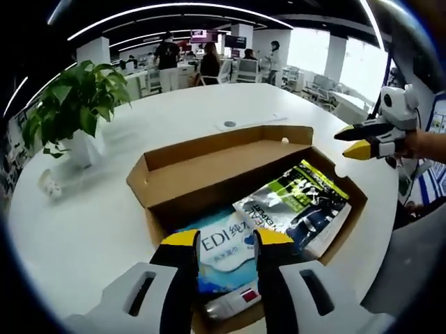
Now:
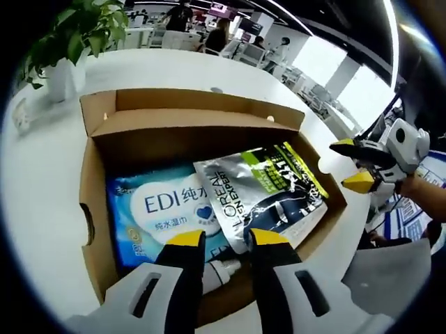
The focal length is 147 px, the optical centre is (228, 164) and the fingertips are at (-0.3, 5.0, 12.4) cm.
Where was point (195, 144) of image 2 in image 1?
[229, 187]
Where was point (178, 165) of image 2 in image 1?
[220, 208]
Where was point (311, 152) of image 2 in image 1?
[326, 162]
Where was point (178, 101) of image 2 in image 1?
[203, 149]
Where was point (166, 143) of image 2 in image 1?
[206, 193]
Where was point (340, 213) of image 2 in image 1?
[362, 209]
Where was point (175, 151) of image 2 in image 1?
[215, 197]
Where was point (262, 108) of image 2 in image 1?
[275, 131]
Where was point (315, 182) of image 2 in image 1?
[335, 188]
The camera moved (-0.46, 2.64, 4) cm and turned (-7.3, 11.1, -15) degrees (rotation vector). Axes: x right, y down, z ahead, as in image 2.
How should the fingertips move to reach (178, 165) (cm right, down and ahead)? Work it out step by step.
In image 1: (220, 208)
Lens distortion: too large to triangulate
Estimated depth ≈ 16.5 cm
Right of the camera ≈ -5.8 cm
Down from the camera ≈ 0.0 cm
Offset = (right, down, depth) − fingertips = (-5.8, 0.0, 16.5) − (-0.3, 5.0, 12.4) = (-5.5, -5.0, 4.1) cm
Between the fingers? no
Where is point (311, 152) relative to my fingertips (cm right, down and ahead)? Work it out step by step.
In image 1: (326, 162)
Lens distortion: too large to triangulate
Estimated depth ≈ 21.3 cm
Right of the camera ≈ 13.6 cm
Down from the camera ≈ -2.1 cm
Offset = (right, down, depth) − fingertips = (13.6, -2.1, 21.3) − (-0.3, 5.0, 12.4) = (13.9, -7.1, 8.9) cm
Between the fingers? no
